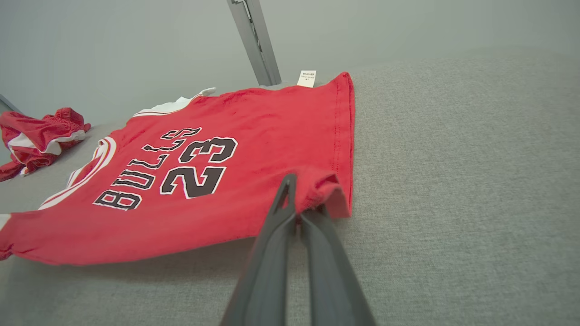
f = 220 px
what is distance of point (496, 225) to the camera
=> Its depth is about 15.5 cm.
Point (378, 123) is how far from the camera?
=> That's 25.4 cm.
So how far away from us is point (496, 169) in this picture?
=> Maybe 18.4 cm.
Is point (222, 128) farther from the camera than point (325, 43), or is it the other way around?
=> I'd go with point (325, 43).
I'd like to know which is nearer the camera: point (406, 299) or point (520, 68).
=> That would be point (406, 299).
